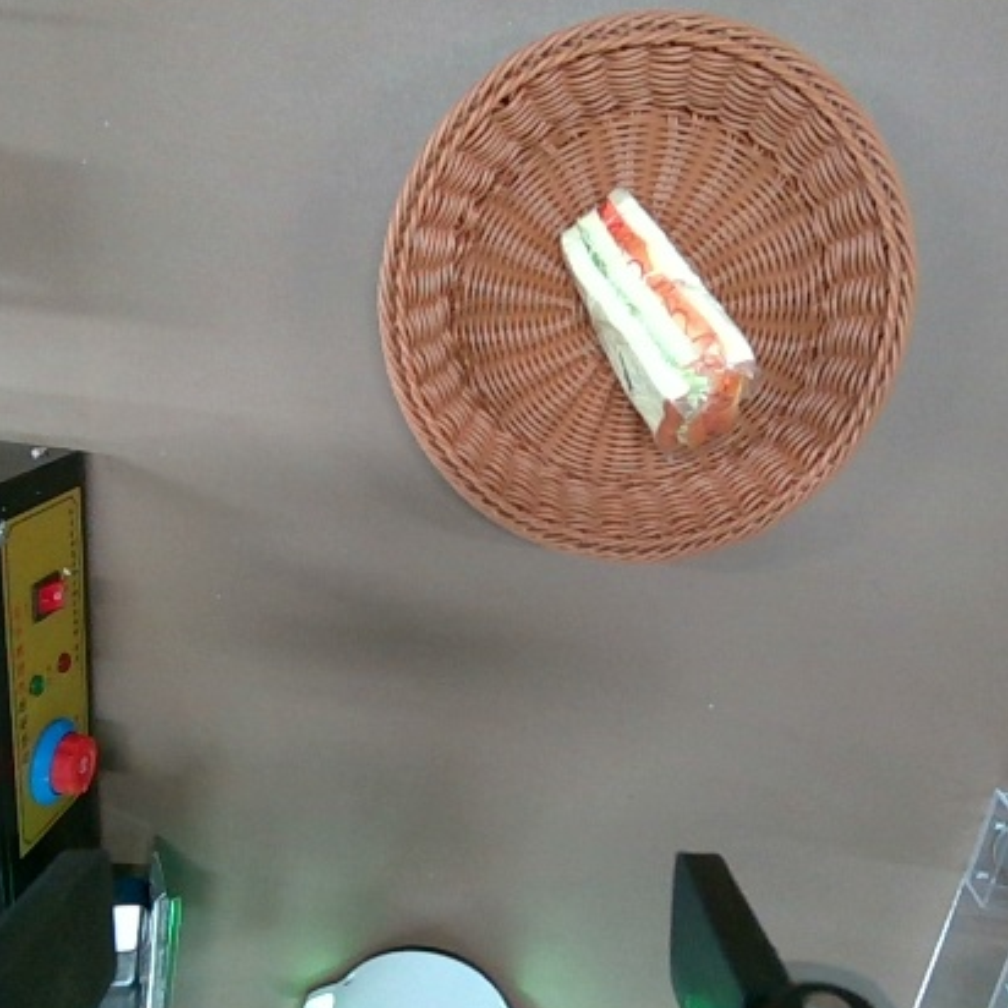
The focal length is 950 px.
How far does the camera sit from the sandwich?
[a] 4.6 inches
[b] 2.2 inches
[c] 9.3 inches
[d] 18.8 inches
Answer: [d] 18.8 inches
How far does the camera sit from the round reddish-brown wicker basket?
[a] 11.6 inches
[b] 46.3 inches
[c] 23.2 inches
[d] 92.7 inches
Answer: [c] 23.2 inches
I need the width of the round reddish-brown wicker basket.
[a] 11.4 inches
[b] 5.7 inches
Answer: [a] 11.4 inches
